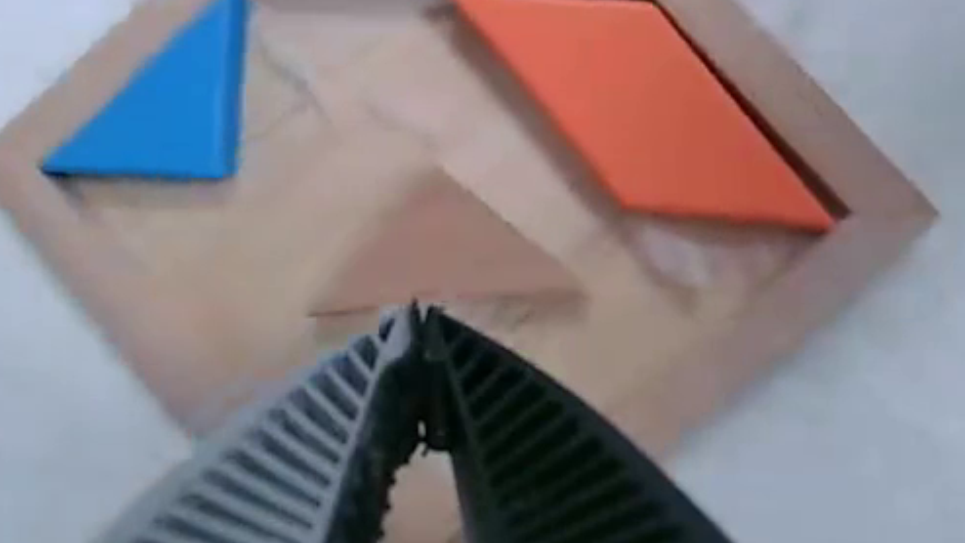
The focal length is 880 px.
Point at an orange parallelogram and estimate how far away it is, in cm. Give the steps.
Pixel: (637, 98)
Opposite edges: (582, 158), (701, 59)
Apparent size = √((701 − 582)² + (158 − 59)²) = 155 px
Actual size ≈ 2.5 cm
Depth = focal length × actual size / apparent size = 880 × 2.5 / 155 = 14.2 cm
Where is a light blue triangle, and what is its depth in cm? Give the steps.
Pixel: (170, 110)
Opposite edges: (137, 69), (236, 172)
Apparent size = √((236 − 137)² + (172 − 69)²) = 143 px
Actual size ≈ 2.5 cm
Depth = focal length × actual size / apparent size = 880 × 2.5 / 143 = 15.4 cm
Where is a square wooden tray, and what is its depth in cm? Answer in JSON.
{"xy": [217, 264], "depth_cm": 16.3}
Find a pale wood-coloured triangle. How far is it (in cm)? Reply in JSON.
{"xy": [444, 252], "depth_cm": 15.8}
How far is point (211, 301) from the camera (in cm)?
16.3
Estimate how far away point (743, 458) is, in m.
0.151
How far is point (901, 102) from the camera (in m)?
0.151
